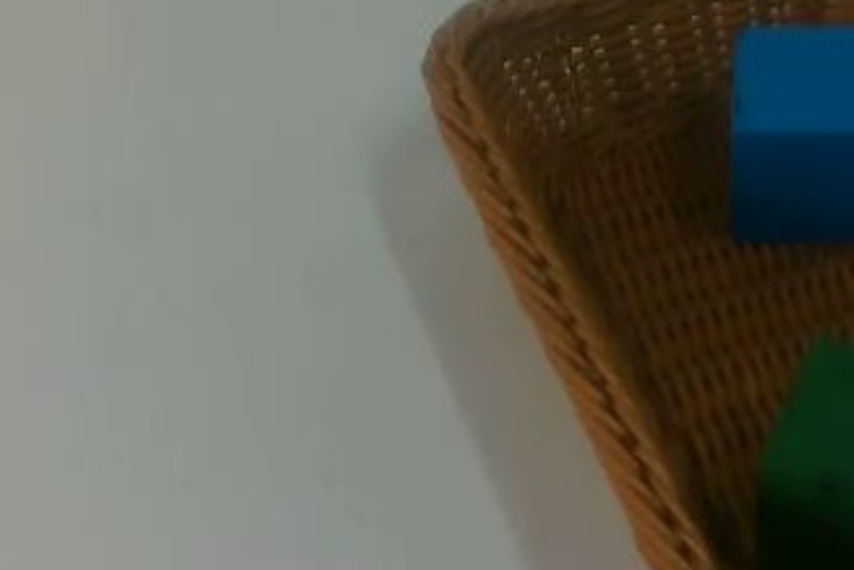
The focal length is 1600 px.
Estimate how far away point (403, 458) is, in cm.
49.2
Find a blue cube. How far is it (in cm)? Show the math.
Location: (813, 84)
Opposite edges: (812, 27), (812, 241)
Size in the image = 241 - 27 = 214 px
Real size ≈ 6.9 cm
Depth = focal length * real size / size in the image = 1600 * 6.9 / 214 = 51.6 cm
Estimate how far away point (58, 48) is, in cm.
63.2
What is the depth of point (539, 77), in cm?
54.6
